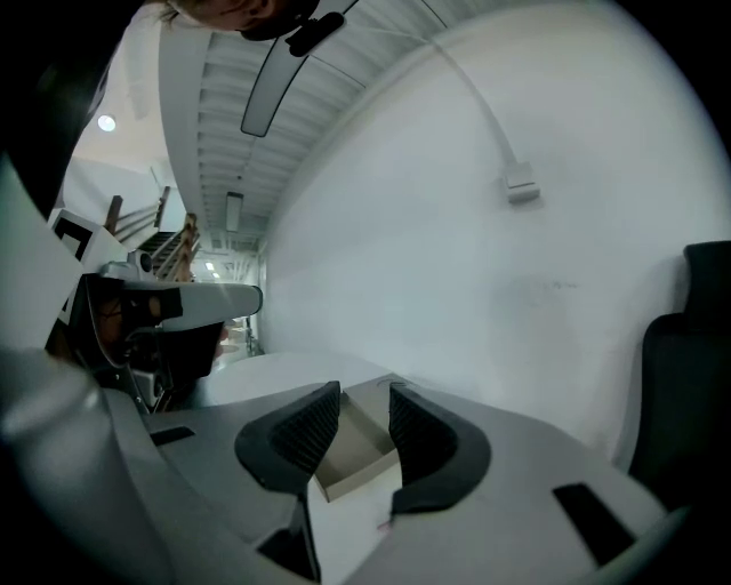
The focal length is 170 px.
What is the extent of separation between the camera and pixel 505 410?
340mm

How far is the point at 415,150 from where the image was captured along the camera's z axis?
584 mm

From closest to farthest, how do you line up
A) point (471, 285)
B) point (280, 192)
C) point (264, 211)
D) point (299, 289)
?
point (471, 285) → point (299, 289) → point (280, 192) → point (264, 211)

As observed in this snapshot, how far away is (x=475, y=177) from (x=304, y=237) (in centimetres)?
133.8

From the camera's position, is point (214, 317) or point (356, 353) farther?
point (356, 353)

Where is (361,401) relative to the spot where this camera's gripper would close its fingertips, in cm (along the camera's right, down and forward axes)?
(-0.7, 21.4, 27.4)

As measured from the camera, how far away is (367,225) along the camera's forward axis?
803 millimetres

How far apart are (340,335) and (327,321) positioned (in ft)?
0.574

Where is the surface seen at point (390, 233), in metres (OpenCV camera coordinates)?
(0.095, -0.249, 0.692)

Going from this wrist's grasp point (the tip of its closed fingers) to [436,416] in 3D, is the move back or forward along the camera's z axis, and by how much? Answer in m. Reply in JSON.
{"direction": "back", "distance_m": 0.044}

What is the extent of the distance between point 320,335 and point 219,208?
2963mm

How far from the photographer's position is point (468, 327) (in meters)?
0.455

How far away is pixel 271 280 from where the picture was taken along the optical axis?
237.5 cm

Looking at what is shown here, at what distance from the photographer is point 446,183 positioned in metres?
0.502

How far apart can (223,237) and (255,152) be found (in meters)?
2.902

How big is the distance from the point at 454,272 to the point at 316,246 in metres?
1.000

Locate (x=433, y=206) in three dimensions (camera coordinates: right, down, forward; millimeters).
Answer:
(232, -305, 543)

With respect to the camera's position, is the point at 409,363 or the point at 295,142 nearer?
the point at 409,363

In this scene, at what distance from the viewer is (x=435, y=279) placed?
1.779ft

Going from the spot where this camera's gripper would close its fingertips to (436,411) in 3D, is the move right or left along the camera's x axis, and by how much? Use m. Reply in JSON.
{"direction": "right", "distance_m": 0.038}

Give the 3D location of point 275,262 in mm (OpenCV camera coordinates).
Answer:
(-1260, -425, 2182)

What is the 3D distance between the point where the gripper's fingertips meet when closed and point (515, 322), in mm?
466

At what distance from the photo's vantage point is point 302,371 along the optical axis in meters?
0.665

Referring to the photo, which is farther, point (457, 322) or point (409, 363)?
point (409, 363)

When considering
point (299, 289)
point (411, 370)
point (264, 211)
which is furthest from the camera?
point (264, 211)

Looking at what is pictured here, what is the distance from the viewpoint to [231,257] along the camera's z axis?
11.964 feet

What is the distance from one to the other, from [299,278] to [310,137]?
1448 mm
